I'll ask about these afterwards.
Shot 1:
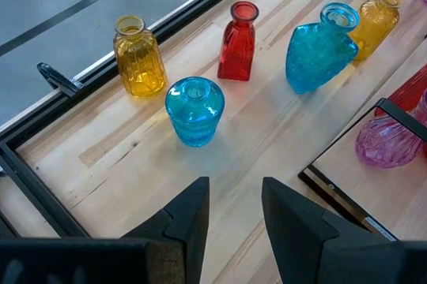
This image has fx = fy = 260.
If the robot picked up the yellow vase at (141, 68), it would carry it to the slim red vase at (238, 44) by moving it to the right in the frame.
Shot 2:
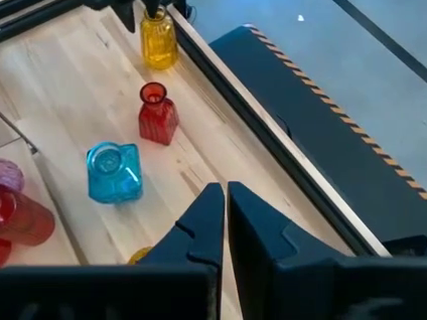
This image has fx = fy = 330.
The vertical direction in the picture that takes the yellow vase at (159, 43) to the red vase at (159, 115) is down.
